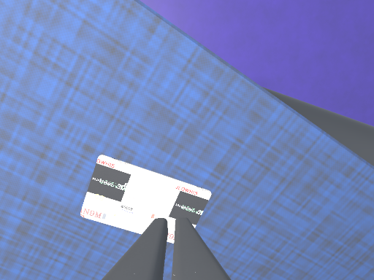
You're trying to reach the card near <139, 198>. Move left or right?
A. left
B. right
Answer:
A. left
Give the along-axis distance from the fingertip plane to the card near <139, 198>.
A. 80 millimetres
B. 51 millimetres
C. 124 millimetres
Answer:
B. 51 millimetres
